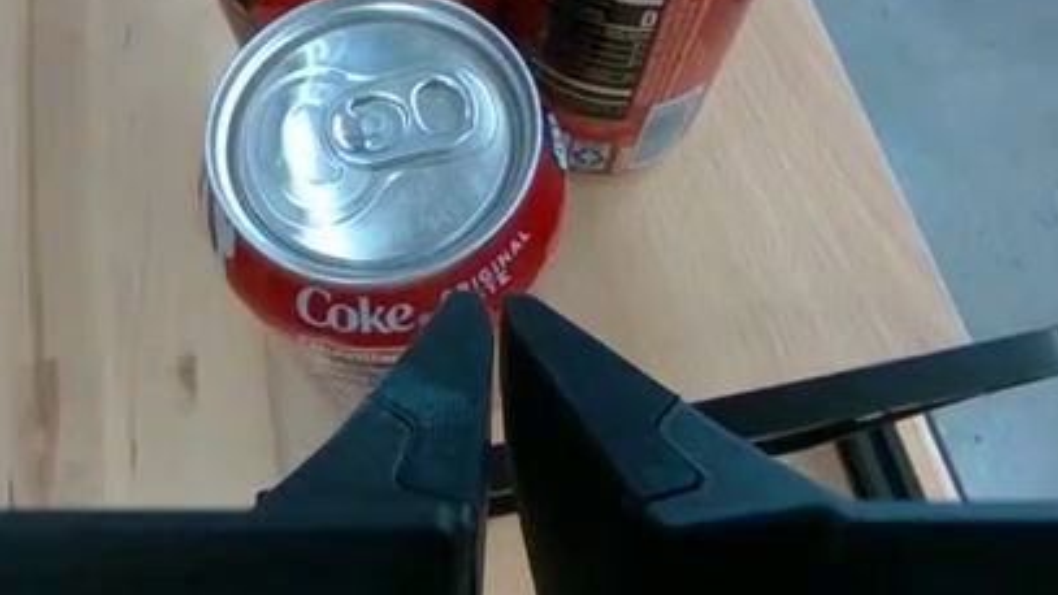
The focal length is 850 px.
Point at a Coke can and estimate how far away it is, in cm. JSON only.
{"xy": [386, 185], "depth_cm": 13.4}
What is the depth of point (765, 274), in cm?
24.7
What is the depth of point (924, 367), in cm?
22.0
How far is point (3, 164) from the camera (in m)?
0.441
